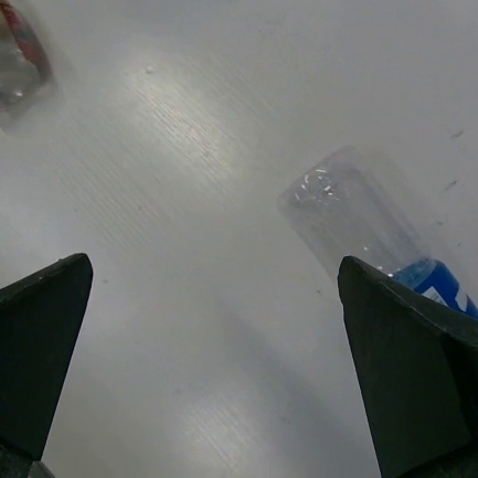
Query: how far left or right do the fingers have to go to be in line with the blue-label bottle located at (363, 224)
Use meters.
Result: 0.102 m to the right
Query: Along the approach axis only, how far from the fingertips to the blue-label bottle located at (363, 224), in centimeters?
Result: 11.3 cm
